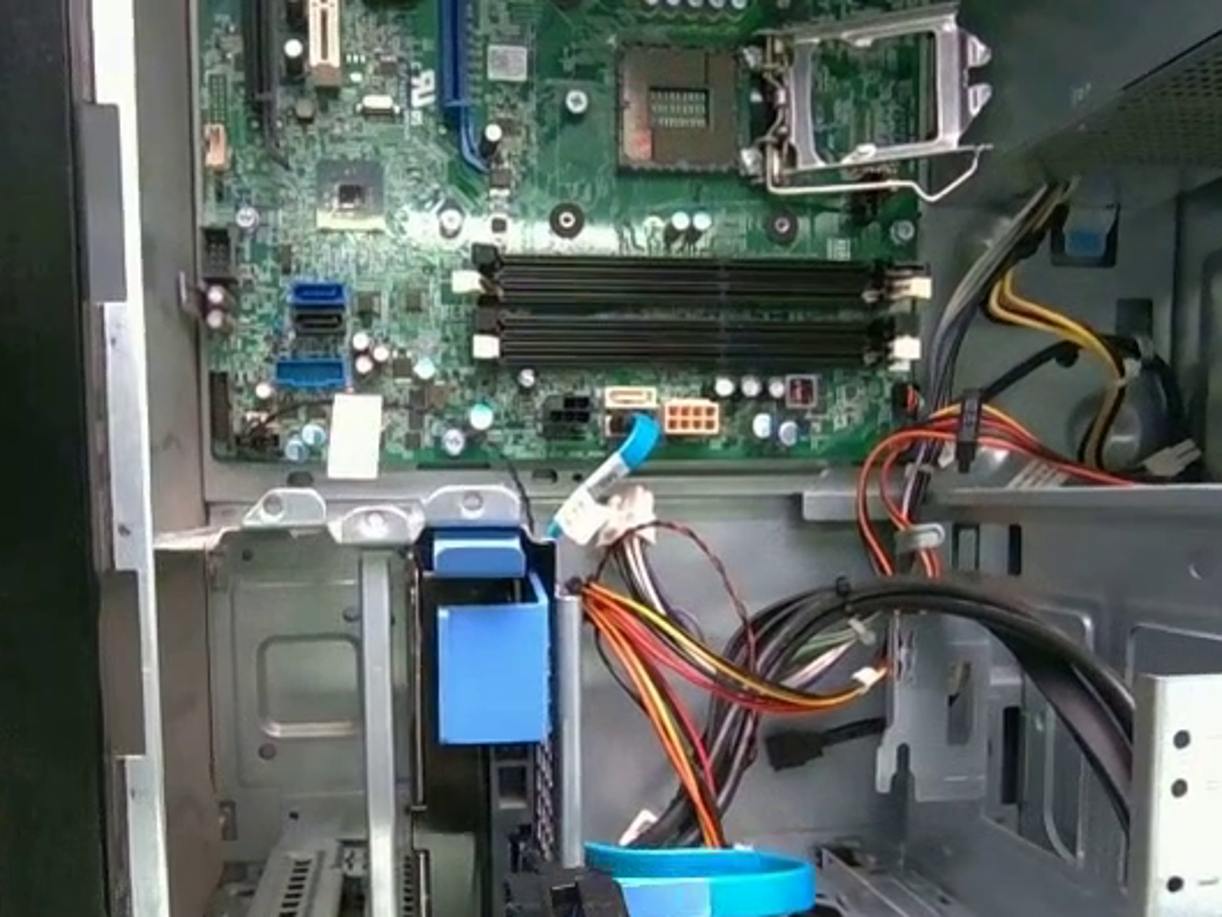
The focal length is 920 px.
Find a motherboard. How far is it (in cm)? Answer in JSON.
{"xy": [488, 218], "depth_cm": 30.1}
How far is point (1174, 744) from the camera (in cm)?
18.0
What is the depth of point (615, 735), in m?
0.333
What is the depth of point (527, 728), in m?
0.172
